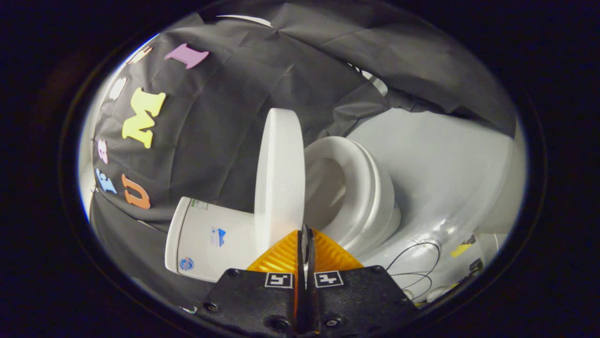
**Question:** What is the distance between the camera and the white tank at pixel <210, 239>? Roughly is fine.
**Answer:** Approximately 0.38 m

